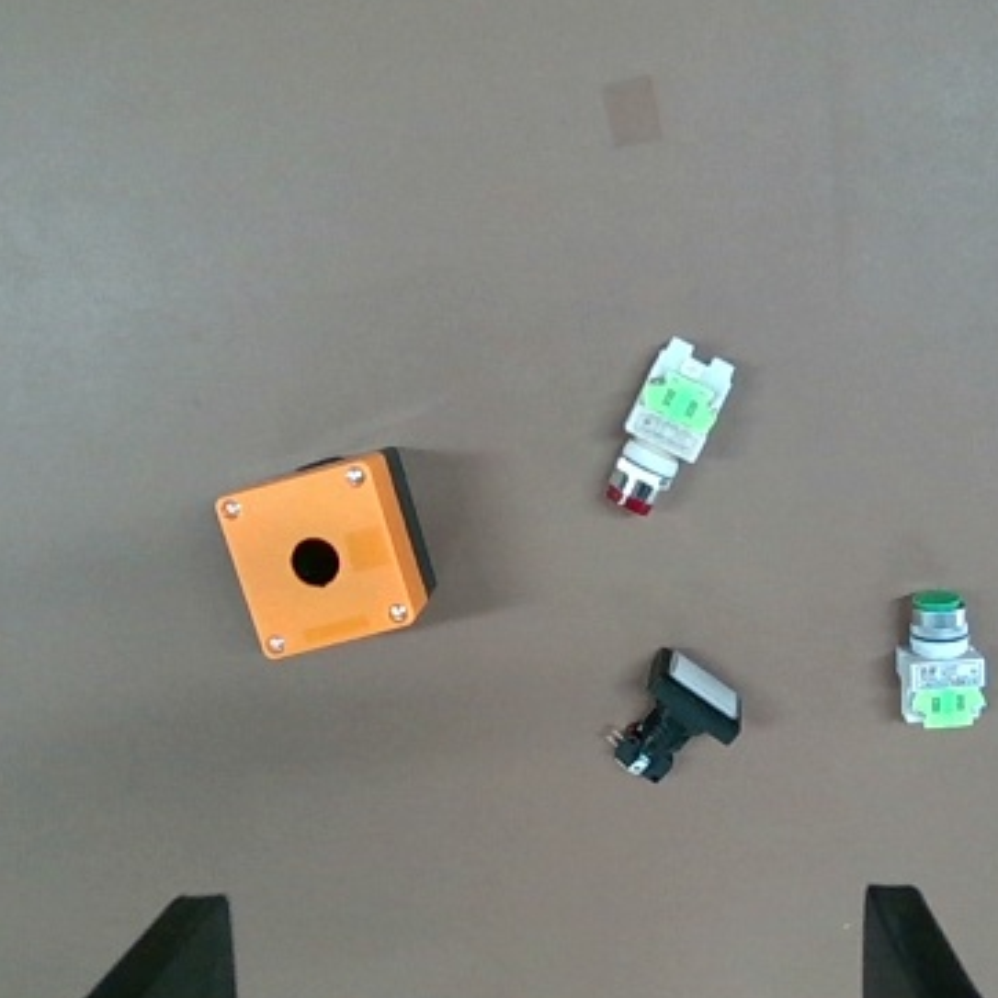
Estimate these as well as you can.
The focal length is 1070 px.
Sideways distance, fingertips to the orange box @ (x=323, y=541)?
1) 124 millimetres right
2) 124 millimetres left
2

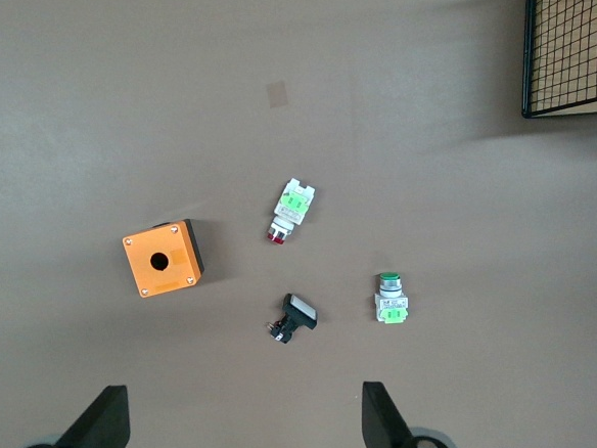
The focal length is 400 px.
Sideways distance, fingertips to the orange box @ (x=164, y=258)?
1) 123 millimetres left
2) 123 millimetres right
1

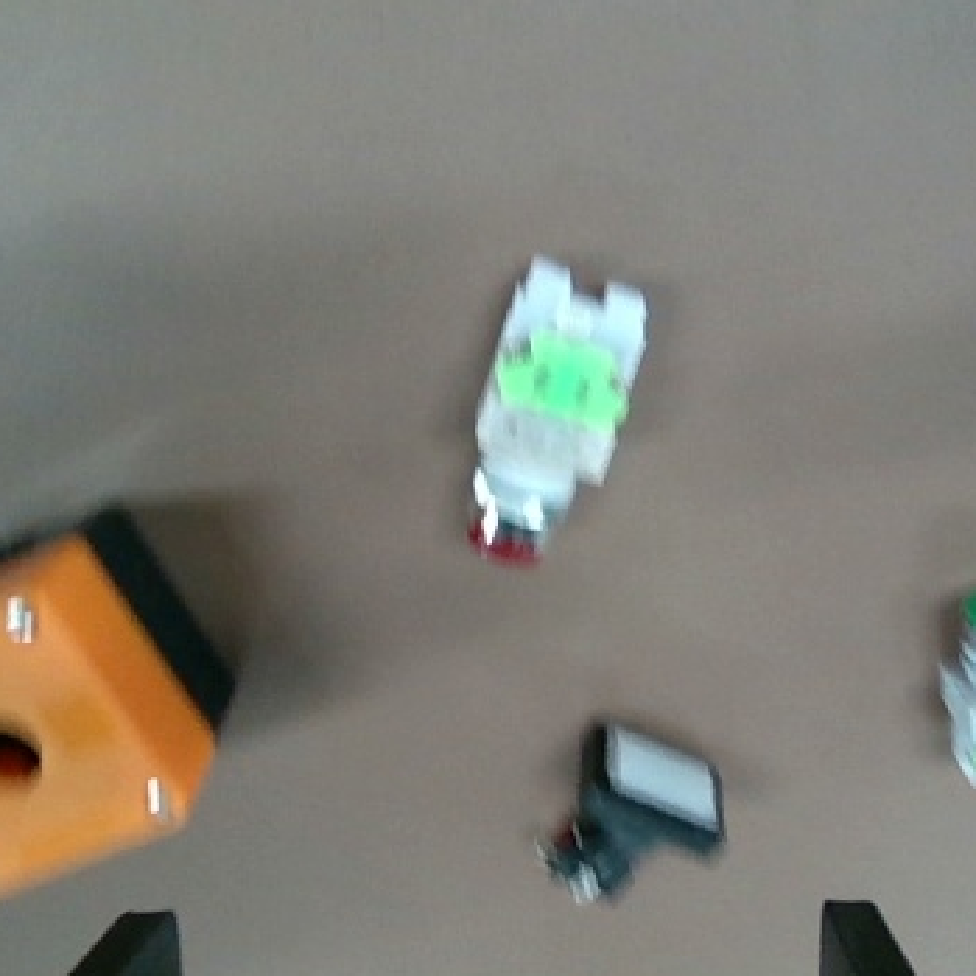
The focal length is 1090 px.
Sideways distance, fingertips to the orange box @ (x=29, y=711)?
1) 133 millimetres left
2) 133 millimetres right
1

